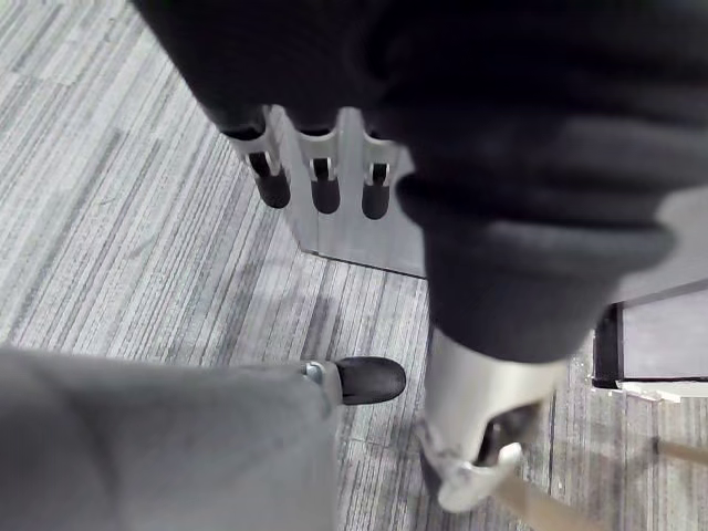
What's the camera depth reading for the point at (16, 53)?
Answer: around 0.609 m
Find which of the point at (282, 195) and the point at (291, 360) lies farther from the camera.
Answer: the point at (291, 360)
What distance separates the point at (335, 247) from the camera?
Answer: around 0.500 m
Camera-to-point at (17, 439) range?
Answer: around 0.090 m
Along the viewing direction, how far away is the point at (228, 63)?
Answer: around 0.061 m
